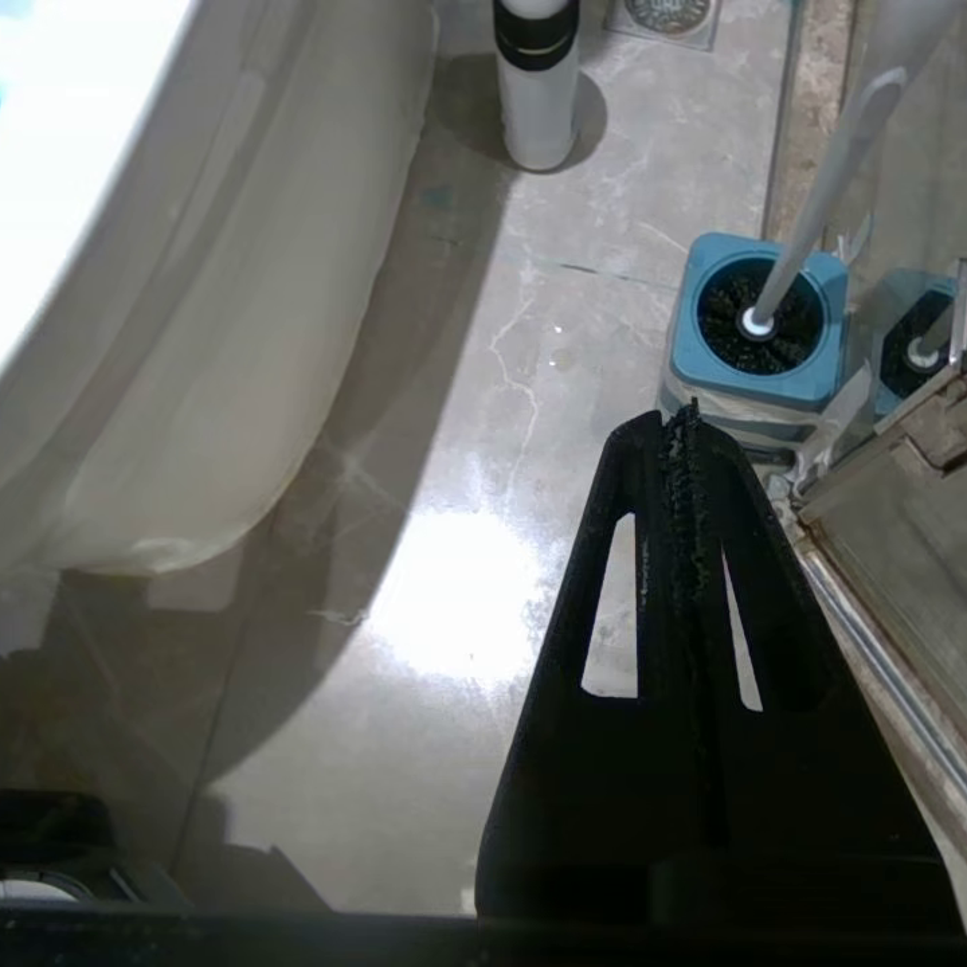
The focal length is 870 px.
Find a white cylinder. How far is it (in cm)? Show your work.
Location: (524, 69)
Edges: (500, 85), (576, 85)
Apparent span = 576 - 500 = 76 px
Actual span ≈ 5.7 cm
Depth = focal length * actual span / apparent span = 870 * 5.7 / 76 = 65.2 cm
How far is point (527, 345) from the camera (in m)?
0.706
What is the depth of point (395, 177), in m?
0.722
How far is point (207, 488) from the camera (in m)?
0.540
